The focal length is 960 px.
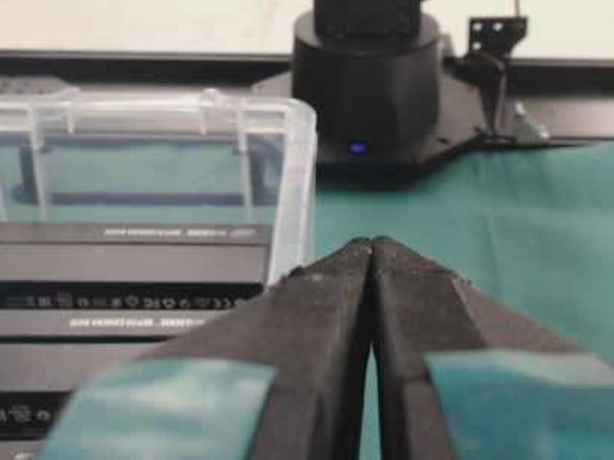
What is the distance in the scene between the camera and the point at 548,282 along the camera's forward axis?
0.52m

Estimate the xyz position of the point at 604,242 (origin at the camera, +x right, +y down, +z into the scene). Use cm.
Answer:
(17.3, 0.7, 55.2)

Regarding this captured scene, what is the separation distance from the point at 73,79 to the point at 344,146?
0.22 m

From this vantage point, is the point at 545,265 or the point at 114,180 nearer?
the point at 114,180

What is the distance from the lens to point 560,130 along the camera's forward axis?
648mm

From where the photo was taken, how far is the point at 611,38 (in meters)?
1.43

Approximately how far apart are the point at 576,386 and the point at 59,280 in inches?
13.63

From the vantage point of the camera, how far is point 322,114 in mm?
608

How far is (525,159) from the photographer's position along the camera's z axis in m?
0.62

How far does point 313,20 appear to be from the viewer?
601 millimetres

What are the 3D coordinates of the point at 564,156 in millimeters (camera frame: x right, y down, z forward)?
(166, -47, 612)

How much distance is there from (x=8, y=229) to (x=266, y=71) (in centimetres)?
31.6

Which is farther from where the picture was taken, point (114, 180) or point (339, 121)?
point (339, 121)

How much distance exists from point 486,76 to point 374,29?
5.08 inches

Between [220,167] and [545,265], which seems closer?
[220,167]

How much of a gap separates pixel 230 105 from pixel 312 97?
7.05 inches

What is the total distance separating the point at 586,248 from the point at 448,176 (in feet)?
0.33

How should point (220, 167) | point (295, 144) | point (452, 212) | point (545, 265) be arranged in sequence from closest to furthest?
1. point (295, 144)
2. point (220, 167)
3. point (545, 265)
4. point (452, 212)

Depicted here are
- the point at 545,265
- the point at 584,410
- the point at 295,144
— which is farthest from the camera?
the point at 545,265

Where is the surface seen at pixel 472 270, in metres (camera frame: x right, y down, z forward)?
(0.092, 0.022, 0.532)

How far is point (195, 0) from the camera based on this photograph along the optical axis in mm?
1454

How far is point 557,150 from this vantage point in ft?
2.04

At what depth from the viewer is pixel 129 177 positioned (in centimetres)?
46.1
